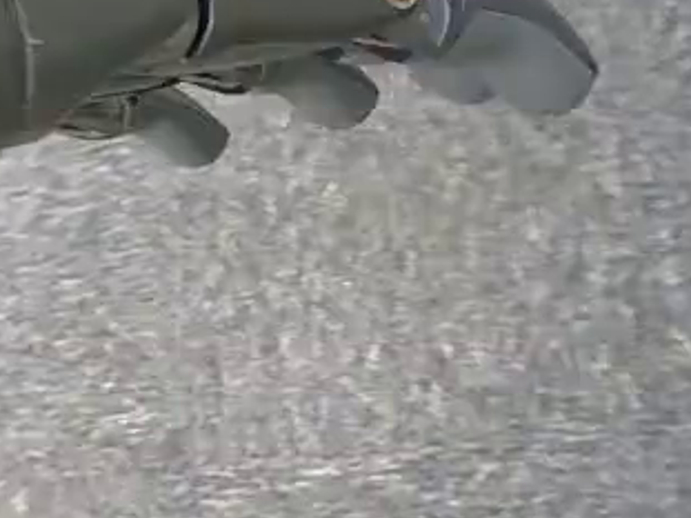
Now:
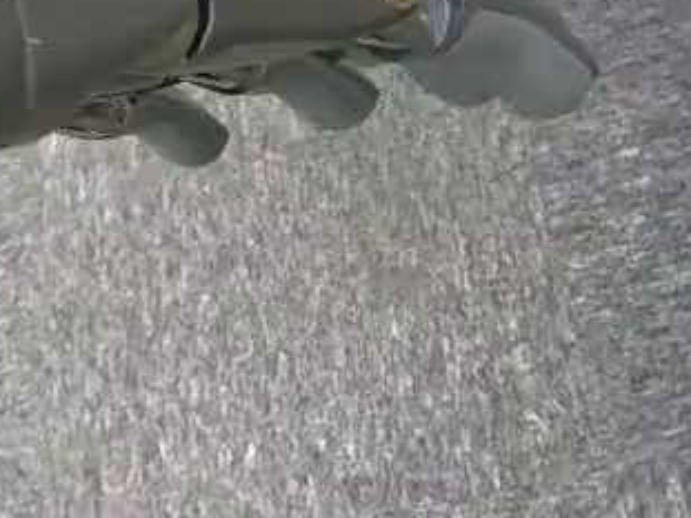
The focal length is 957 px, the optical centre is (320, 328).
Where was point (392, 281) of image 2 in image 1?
[533, 179]
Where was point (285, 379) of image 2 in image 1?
[413, 278]
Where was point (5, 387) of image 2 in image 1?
[127, 270]
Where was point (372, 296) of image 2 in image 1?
[510, 195]
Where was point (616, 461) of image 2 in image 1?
out of view
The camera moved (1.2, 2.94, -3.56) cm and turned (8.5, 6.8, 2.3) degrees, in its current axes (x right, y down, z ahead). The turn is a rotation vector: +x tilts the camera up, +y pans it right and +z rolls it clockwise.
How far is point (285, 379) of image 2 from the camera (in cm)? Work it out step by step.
In image 1: (413, 278)
Lens distortion: small
Corrected for the turn = (413, 278) rotated by (-8.5, -6.8, -2.3) degrees = (300, 419)
Disparity in y = 419 - 379 = 40 px
Pixels from centre = 419 - 328 = 91 px
Depth = (focal length * move down - pixels from centre * move ahead) / disparity = (957 * 2.94 - 91 * (-3.56)) / 40 = (2813.58 - (-323.96)) / 40 = 3137.54 / 40 = 78.4 cm
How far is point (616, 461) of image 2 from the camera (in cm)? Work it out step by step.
In image 1: out of view, so can't triangulate
Estimated depth ≈ 65.9 cm
